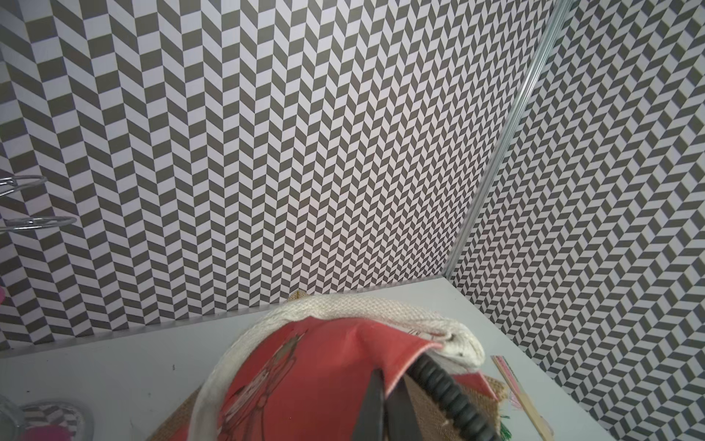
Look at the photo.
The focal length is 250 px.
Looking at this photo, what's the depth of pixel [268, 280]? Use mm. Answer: I'd estimate 638 mm.
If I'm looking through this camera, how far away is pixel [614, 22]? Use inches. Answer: The camera is 23.2 in from pixel [614, 22].
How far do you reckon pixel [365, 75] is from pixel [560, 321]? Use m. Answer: Estimated: 0.821 m.
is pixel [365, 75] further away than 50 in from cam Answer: No.
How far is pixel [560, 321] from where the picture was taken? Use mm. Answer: Depth: 730 mm.
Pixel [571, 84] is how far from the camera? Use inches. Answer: 26.2 in or so.
